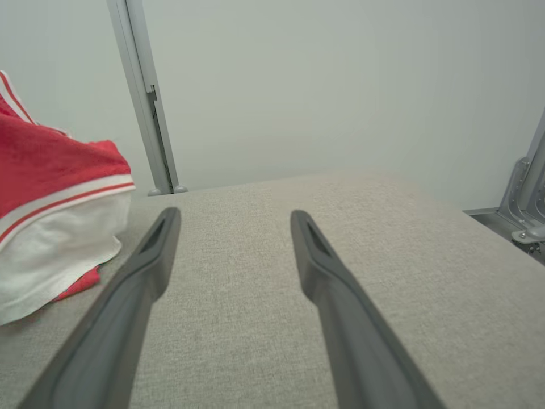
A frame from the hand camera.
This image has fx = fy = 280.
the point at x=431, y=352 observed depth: 20.6 centimeters
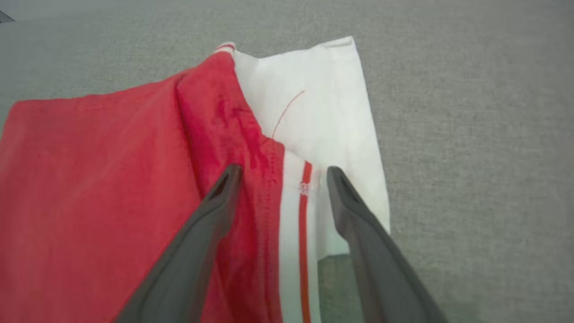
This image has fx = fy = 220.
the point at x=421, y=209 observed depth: 11.0 centimeters
